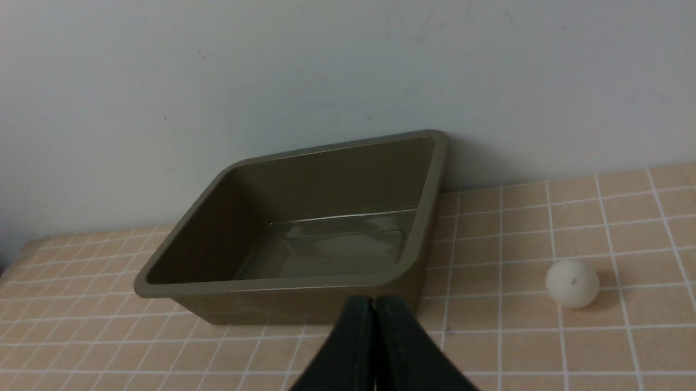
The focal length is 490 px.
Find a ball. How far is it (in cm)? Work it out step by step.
Pixel: (571, 275)
Edges: (572, 259), (572, 308)
Size in the image = 308 - 259 = 49 px
Real size: about 3.8 cm
Depth = focal length * real size / size in the image = 490 * 3.8 / 49 = 38.0 cm
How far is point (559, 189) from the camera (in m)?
0.529
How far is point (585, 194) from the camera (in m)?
0.509
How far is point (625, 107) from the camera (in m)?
0.473
